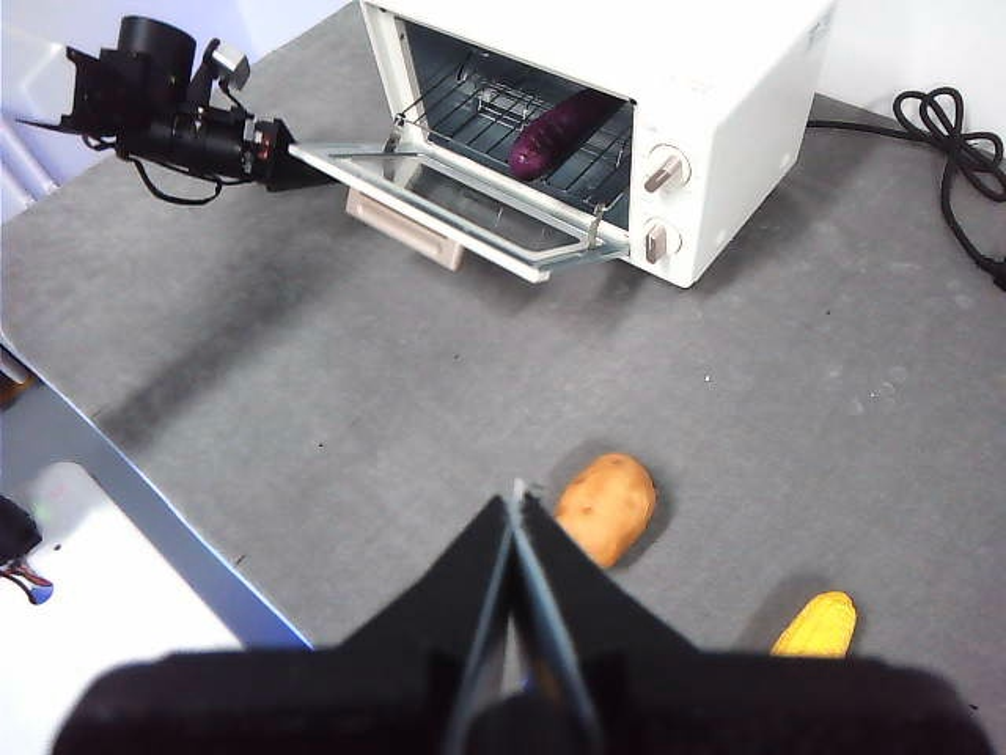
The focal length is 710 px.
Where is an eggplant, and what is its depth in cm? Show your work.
Location: (561, 129)
Endpoints: (543, 112), (577, 149)
Span in the image = √((577 - 543)² + (149 - 112)²) = 50 px
Physical span ≈ 4.6 cm
Depth = focal length × physical span / span in the image = 710 × 4.6 / 50 = 65.3 cm
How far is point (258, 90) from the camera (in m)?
0.915
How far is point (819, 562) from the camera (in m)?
0.518
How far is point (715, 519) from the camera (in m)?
0.543
